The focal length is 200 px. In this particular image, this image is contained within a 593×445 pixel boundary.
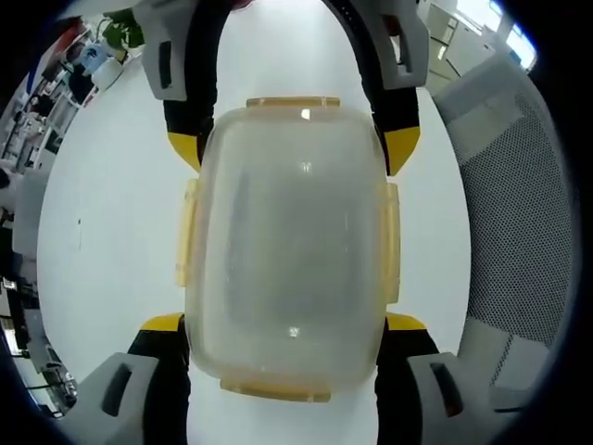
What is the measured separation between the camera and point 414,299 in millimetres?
142

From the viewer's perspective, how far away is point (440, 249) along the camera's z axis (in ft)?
0.48

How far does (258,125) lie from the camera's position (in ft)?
0.41

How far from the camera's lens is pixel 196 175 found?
0.599ft

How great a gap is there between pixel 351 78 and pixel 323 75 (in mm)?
36

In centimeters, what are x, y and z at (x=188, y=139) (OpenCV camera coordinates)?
(-6.0, -5.0, 9.5)

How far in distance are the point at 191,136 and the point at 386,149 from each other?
0.11 meters

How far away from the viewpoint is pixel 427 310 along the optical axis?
0.454 feet

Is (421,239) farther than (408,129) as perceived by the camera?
Yes

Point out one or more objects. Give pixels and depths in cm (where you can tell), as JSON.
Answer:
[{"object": "grey mesh chair", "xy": [523, 222]}, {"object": "plant", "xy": [120, 32]}, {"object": "side latch", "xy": [392, 243], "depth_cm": 9.7}, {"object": "white table", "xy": [102, 232]}, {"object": "clear plastic container", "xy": [287, 246]}]

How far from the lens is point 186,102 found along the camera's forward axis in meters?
0.07

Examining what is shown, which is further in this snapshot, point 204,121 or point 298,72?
point 298,72

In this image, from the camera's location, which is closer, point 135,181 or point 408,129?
point 408,129

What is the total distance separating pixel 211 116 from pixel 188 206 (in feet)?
0.18

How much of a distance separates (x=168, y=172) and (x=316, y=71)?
0.23m

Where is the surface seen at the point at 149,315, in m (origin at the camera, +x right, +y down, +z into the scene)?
(-0.162, 0.102, 0.161)

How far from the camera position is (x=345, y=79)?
0.632ft

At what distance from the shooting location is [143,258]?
173mm
